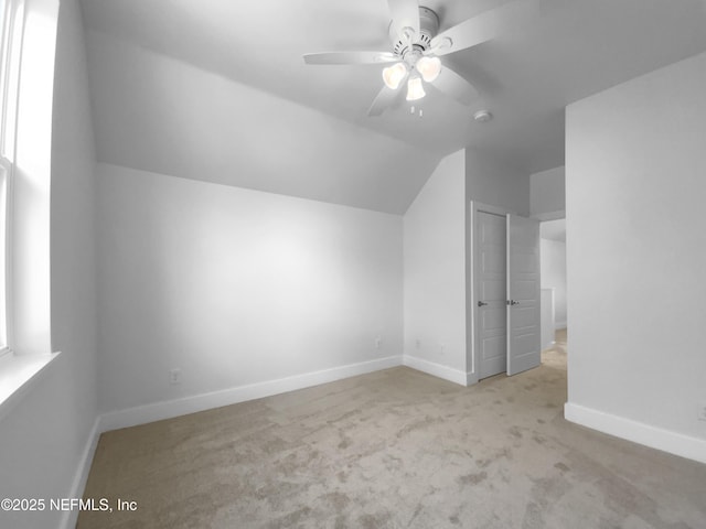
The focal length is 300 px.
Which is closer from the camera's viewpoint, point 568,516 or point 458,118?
point 568,516

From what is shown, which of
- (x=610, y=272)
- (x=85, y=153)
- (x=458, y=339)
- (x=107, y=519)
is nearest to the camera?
(x=107, y=519)

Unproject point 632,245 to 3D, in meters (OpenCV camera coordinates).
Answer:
(2.18, -0.15, 2.32)

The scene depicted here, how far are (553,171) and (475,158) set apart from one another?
132 cm

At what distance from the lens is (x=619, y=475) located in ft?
6.08

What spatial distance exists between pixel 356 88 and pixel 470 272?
7.60 feet

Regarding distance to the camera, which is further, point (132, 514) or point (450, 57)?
point (450, 57)

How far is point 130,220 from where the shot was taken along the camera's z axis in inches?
101

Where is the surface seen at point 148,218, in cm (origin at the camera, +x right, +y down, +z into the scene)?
(-181, -41, 264)

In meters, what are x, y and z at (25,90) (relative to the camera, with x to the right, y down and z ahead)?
(-1.38, -0.73, 1.26)

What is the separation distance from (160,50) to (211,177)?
107cm

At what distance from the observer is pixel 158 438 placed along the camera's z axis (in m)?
2.30

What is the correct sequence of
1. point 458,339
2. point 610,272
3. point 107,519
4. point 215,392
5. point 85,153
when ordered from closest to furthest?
point 107,519 < point 85,153 < point 610,272 < point 215,392 < point 458,339

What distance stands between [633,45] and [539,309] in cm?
304

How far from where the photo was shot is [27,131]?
1.25 metres

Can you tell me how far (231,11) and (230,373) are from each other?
2.88 m

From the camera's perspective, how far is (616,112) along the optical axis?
2.42 metres

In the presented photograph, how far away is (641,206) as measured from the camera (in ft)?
7.50

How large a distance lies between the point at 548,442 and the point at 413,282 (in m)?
2.32

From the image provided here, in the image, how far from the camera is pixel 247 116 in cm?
260

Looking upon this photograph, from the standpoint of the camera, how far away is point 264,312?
126 inches

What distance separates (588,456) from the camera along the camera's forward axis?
205cm

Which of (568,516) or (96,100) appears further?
(96,100)
